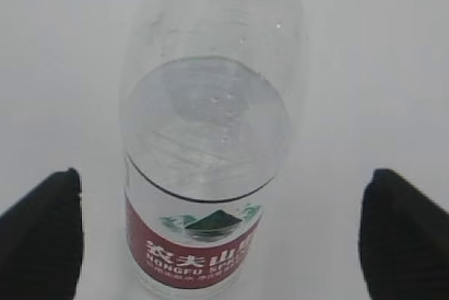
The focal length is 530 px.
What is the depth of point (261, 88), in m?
0.169
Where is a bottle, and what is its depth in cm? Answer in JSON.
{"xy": [211, 87], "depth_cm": 16.2}
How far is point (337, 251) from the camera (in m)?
0.316
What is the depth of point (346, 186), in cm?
34.3
